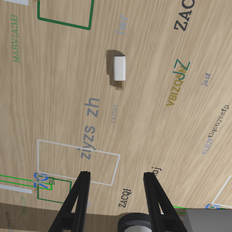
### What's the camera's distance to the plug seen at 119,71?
Roughly 26 centimeters from the viewpoint.

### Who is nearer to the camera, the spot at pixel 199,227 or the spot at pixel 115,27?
Pretty sure it's the spot at pixel 115,27.

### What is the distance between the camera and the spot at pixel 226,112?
30 centimeters.

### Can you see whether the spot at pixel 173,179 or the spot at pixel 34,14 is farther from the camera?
I'd go with the spot at pixel 173,179.

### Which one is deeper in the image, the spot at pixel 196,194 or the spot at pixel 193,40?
The spot at pixel 196,194 is more distant.

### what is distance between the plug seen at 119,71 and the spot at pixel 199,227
Roughly 33 centimeters.

